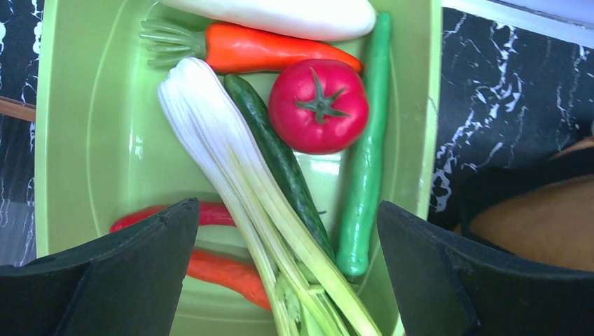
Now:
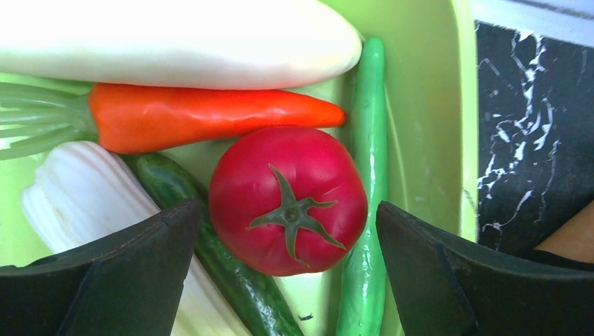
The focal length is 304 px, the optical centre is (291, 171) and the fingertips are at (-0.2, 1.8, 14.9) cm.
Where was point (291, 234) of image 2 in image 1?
[319, 116]
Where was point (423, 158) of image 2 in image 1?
[411, 88]
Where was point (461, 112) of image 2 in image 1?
[430, 60]
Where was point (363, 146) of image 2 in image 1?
[372, 82]
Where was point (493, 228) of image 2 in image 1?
[470, 168]
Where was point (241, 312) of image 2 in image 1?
[279, 185]
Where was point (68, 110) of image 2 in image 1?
[191, 38]
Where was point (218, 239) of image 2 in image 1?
[269, 130]
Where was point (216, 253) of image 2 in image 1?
[267, 141]
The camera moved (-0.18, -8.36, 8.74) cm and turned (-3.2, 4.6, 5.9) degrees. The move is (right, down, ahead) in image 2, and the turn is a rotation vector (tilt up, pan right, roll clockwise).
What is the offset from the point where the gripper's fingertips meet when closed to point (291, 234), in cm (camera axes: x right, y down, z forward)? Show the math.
Same point in image 1: (319, 116)
Lens distortion: small
Corrected for the turn = (319, 116) rotated by (3.2, -4.6, -5.9) degrees = (288, 97)
Shift in y = 97 - 234 = -137 px
Pixels from centre = 97 - 171 = -74 px
Depth = (focal length × move down - pixels from centre × move ahead) / shift = (304 × (-8.36) - (-74) × 8.74) / (-137) = (-2541.44 - (-646.76)) / (-137) = -1894.68 / (-137) = 13.8 cm
Right of the camera = (x - centre x) × depth / focal length = (291 - 291) × 13.8 / 304 = 0.0 cm
Down from the camera = (y - centre y) × depth / focal length = (234 - 171) × 13.8 / 304 = 2.9 cm
Offset = (right, down, depth) - fingertips = (0.0, 2.9, 13.8) - (-0.2, 1.8, 14.9) = (0.2, 1.1, -1.1) cm
If I closed now, would that point be between the fingertips? yes
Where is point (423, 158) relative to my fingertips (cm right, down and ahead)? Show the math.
Same point in image 1: (411, 88)
Lens distortion: small
Corrected for the turn = (411, 88) rotated by (3.2, -4.6, -5.9) degrees = (376, 61)
Shift in y = 61 - 158 = -97 px
Pixels from centre = 61 - 171 = -110 px
Depth = (focal length × move down - pixels from centre × move ahead) / shift = (304 × (-8.36) - (-110) × 8.74) / (-97) = (-2541.44 - (-961.4)) / (-97) = -1580.04 / (-97) = 16.3 cm
Right of the camera = (x - centre x) × depth / focal length = (423 - 291) × 16.3 / 304 = 7.1 cm
Down from the camera = (y - centre y) × depth / focal length = (158 - 171) × 16.3 / 304 = -0.7 cm
Offset = (right, down, depth) - fingertips = (7.1, -0.7, 16.3) - (-0.2, 1.8, 14.9) = (7.3, -2.5, 1.4) cm
If I closed now, would that point be between the fingertips? no
